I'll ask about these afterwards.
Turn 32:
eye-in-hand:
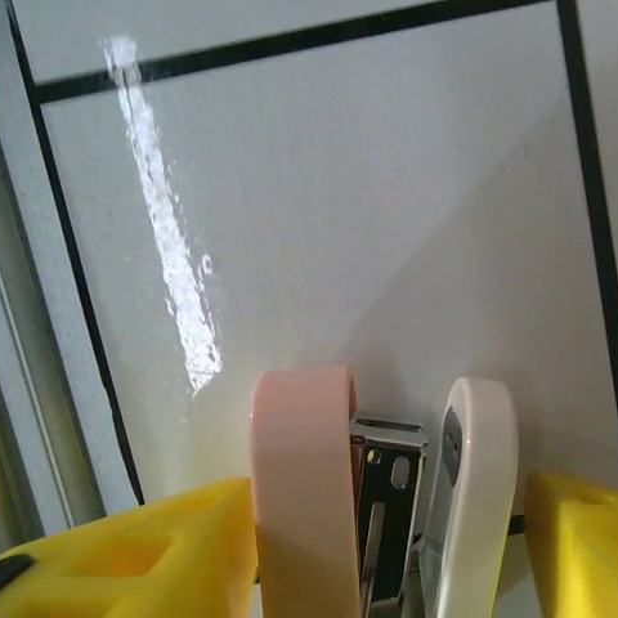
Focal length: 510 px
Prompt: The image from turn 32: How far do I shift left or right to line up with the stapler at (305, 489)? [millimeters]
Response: 12 left

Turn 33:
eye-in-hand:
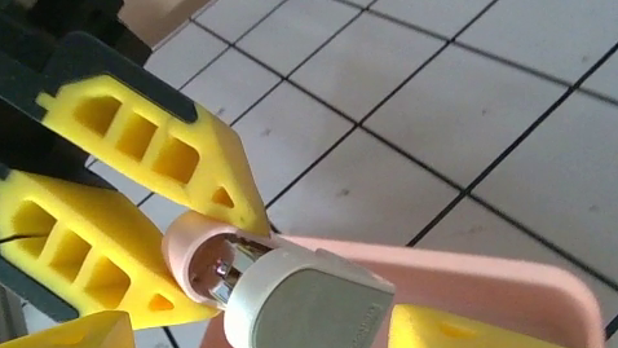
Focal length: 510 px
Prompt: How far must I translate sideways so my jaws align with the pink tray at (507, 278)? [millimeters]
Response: 119 right

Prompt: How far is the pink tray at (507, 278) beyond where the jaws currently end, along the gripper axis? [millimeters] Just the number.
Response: 118

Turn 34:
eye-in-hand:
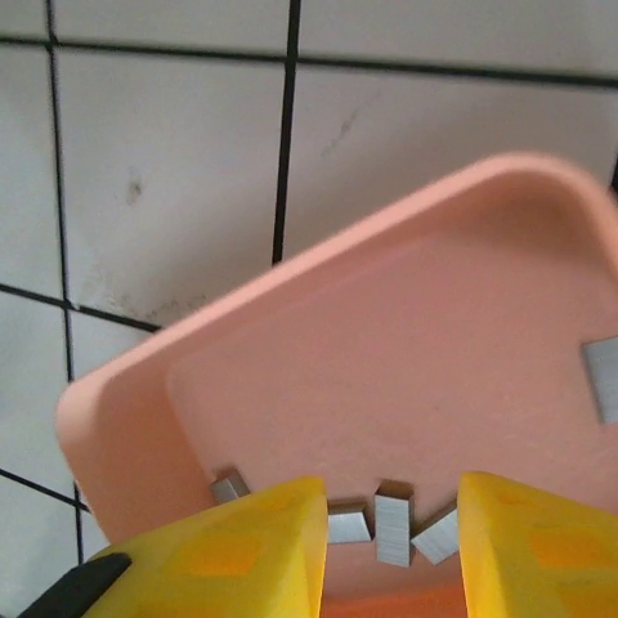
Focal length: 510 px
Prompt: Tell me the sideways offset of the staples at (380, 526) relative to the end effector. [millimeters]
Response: 2 left

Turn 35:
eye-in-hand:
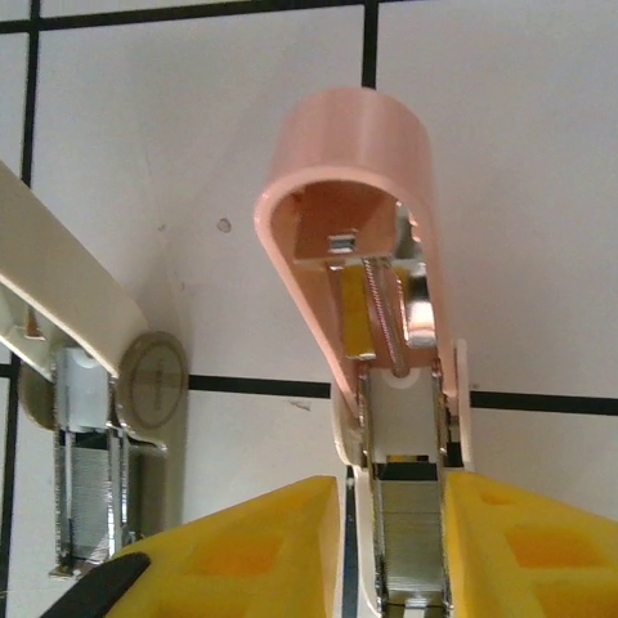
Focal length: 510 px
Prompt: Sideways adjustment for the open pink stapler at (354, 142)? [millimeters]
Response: 5 left

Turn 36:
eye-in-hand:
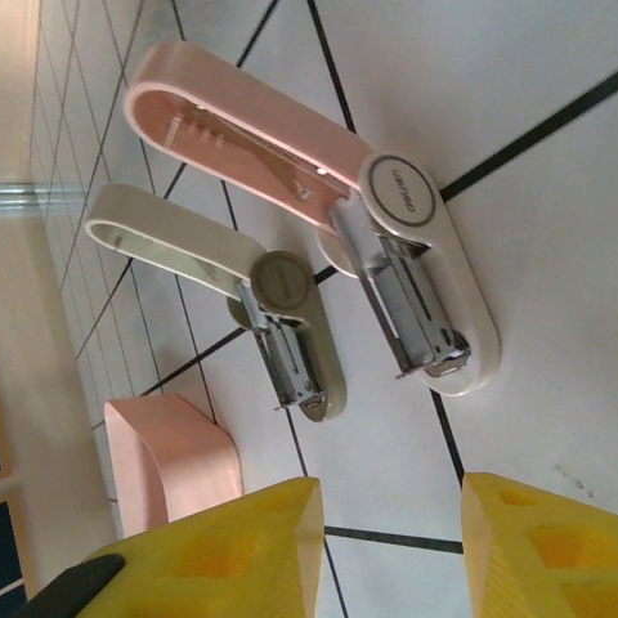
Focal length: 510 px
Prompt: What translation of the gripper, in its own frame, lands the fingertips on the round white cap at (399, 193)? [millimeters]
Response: 3 right, 42 up and 63 forward

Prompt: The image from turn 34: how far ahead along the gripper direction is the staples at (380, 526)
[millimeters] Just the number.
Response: 58

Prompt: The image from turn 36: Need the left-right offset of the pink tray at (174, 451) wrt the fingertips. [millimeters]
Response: 112 left

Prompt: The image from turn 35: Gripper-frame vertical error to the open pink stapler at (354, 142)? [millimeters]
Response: 64 up

